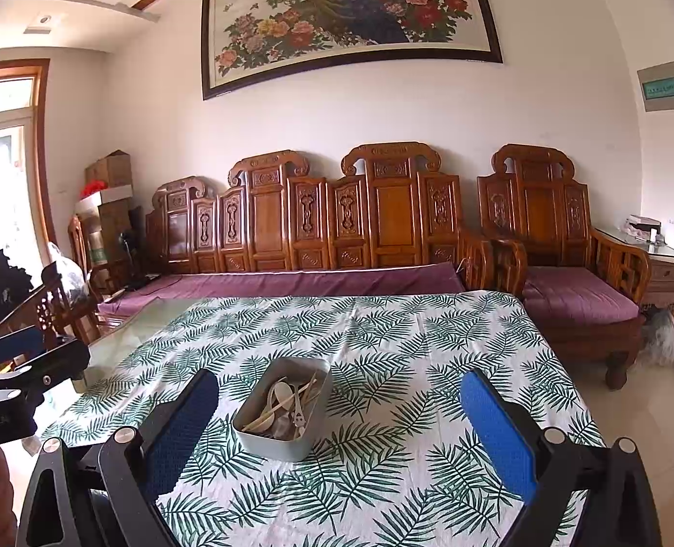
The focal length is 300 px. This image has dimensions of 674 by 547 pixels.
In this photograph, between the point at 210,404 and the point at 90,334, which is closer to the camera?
the point at 210,404

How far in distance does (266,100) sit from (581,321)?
1893mm

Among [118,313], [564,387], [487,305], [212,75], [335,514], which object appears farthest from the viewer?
[212,75]

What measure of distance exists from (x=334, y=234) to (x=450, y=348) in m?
1.065

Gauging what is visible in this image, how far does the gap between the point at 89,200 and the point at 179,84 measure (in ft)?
3.357

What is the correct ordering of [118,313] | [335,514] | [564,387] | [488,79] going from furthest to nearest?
[118,313], [488,79], [564,387], [335,514]

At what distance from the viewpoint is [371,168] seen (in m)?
1.494

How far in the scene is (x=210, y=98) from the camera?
1.563 meters

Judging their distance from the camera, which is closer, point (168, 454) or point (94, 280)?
point (168, 454)

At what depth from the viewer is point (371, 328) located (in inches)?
29.44

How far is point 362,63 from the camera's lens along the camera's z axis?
1.344 meters

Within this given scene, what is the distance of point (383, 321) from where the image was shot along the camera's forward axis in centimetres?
77.2

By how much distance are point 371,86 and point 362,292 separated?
1.105 m

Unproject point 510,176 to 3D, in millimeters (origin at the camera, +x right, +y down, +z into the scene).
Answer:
(901, -519, 1319)

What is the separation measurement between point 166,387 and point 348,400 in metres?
0.411

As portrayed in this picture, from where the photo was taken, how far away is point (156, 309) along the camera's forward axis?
99.5 cm

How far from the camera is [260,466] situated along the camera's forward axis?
0.374 metres

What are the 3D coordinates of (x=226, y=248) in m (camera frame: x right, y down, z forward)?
(-0.672, -0.156, 1.741)

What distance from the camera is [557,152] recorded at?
3.969 ft

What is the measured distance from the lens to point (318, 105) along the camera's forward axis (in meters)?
1.474

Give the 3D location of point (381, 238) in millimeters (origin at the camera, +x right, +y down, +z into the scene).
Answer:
(226, -178, 1523)

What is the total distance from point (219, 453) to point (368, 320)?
506 mm

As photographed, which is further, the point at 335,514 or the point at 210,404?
the point at 335,514
